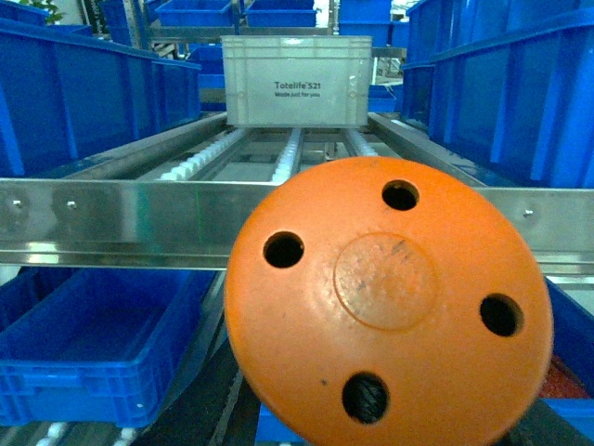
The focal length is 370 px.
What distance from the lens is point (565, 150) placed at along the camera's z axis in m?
0.365

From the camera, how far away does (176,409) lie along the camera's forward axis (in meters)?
0.068

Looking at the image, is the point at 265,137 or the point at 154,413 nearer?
the point at 154,413

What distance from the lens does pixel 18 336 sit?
776 millimetres

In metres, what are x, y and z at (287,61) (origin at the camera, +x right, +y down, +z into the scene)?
(-0.043, -0.425, 0.934)

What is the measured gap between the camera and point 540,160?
38.9cm

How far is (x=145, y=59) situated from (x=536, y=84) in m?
0.666

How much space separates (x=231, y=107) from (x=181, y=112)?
0.179 meters

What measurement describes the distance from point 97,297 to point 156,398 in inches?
17.66

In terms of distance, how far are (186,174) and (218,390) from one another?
496mm

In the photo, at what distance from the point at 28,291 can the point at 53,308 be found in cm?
19.9

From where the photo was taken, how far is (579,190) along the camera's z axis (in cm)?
35.3

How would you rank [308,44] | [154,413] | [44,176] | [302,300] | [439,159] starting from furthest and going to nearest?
[308,44] → [154,413] → [439,159] → [44,176] → [302,300]

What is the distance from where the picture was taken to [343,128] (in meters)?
1.014

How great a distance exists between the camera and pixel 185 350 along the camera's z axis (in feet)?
3.059

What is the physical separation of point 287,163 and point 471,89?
306 mm

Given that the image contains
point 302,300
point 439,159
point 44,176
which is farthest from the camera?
point 439,159

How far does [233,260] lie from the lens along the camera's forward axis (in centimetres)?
7.5

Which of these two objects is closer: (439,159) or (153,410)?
(439,159)

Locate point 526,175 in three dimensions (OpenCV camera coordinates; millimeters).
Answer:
(248, -62, 415)

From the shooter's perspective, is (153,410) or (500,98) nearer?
(500,98)

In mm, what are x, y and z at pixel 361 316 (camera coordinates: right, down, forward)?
(11, 16, 69)

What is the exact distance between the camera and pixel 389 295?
0.070m
